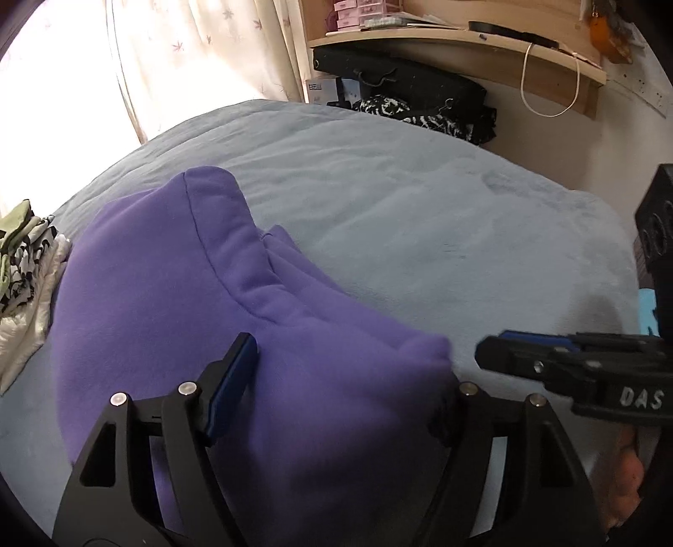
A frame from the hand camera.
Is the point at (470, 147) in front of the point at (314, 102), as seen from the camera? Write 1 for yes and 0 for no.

1

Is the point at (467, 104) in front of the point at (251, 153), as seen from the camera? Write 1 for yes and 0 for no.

0

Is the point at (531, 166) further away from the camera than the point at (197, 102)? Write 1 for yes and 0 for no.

0

